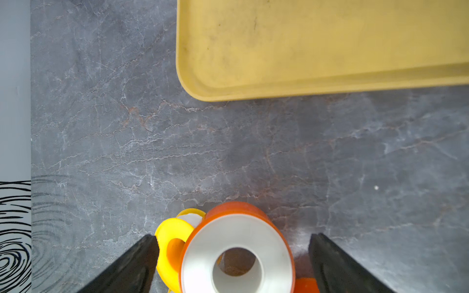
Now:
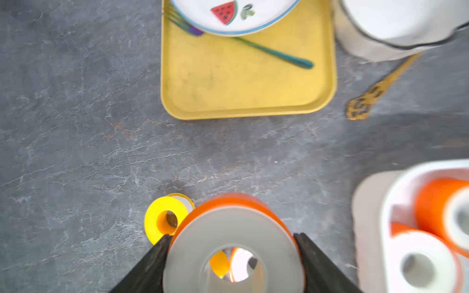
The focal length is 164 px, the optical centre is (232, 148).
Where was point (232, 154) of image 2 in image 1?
[284, 162]
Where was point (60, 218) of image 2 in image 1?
[87, 210]
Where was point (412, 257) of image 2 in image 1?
out of view
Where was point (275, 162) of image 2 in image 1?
[376, 188]
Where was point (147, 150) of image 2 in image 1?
[163, 144]
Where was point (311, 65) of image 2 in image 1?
out of view
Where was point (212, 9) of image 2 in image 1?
out of view
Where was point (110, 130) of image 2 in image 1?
[125, 115]
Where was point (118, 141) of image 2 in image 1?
[133, 130]
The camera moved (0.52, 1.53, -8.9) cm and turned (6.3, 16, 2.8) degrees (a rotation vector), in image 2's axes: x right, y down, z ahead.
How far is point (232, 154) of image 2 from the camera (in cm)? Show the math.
In image 1: (284, 162)
Lens distortion: small
Corrected for the turn = (284, 162) rotated by (-6.3, -16, -2.8) degrees = (238, 178)
Disparity in y = 178 - 154 = 24 px
Pixels from centre = 178 - 148 = 30 px
Depth = (focal length * move down - pixels from centre * move ahead) / disparity = (164 * 1.53 - 30 * (-8.9)) / 24 = (250.92 - (-267)) / 24 = 517.92 / 24 = 21.6 cm
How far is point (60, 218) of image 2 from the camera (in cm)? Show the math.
In image 1: (87, 210)
Lens distortion: small
Corrected for the turn = (87, 210) rotated by (-6.3, -16, -2.8) degrees = (-36, 275)
Disparity in x = -36 - 60 = -96 px
Pixels from centre = -36 - 232 = -268 px
Depth = (focal length * move right - pixels from centre * move ahead) / disparity = (164 * 0.52 - (-268) * (-8.9)) / (-96) = (85.28 - 2385.2) / (-96) = -2299.92 / (-96) = 24.0 cm
